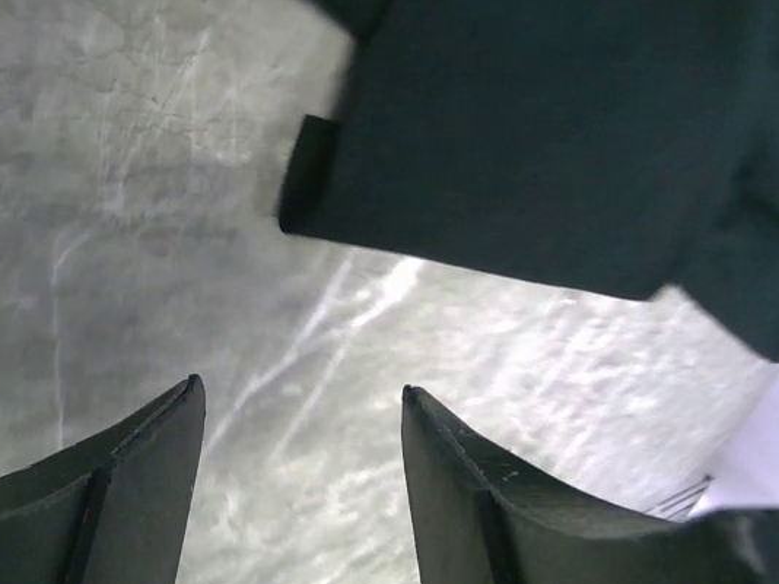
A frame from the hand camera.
Give the lateral move that would center the gripper on the black cloth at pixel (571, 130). Give it in cm. Just the number. Use signs: + is right.
8.5
After going 20 centimetres forward, am I still short of the black cloth? (yes/no)
no
